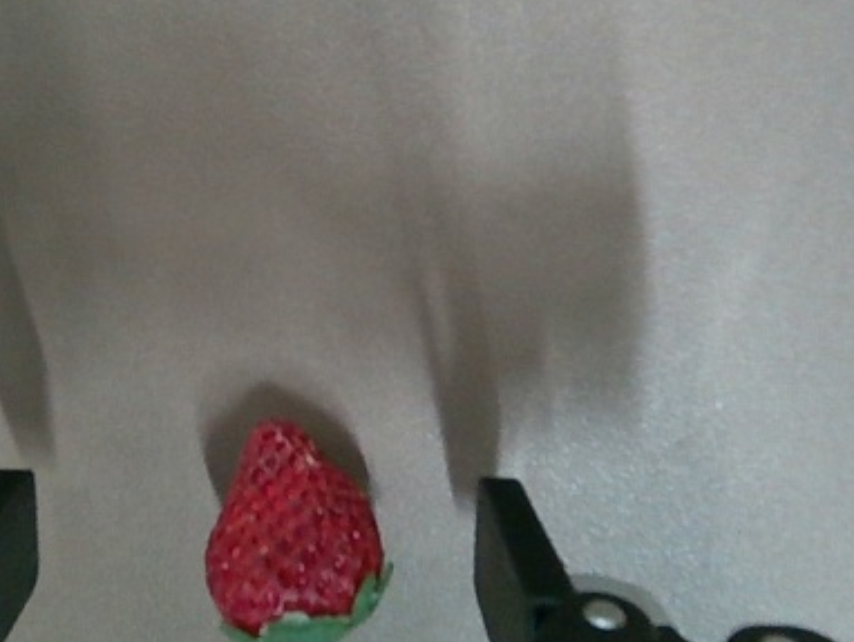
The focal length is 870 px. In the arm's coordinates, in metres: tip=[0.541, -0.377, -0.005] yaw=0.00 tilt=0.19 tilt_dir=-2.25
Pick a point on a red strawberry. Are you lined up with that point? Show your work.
Red strawberry: at (293, 542)
Spot straight below the gripper: (256, 536)
Error right in the image ~ 0.011 m
Error up in the image ~ 0.014 m
Image right, in the arm's axes = (cos(yaw), sin(yaw)) = (cos(0.00), sin(0.00)) = (1.000, 0.000)
Image up, in the arm's axes = (-sin(yaw), cos(yaw)) = (0.000, 1.000)
Move = error right * image right + error up * image up = 0.011 * (1.000, 0.000) + 0.014 * (0.000, 1.000) = (0.011, 0.014) m
Target = tip + move = (0.541, -0.377) + (0.011, 0.014) = (0.552, -0.363) m
Length of the move = sqrt(0.011**2 + 0.014**2) = 0.018 m
Lined up (within 0.02 m)? 0.018 < 0.02, so yes
